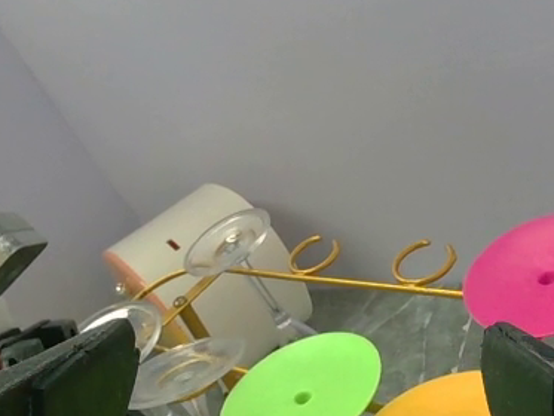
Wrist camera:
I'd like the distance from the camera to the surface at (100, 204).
96.3 centimeters
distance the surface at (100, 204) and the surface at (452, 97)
58.1 centimeters
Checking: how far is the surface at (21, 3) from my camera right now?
84.8 centimeters
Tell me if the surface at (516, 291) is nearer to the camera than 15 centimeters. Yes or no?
no
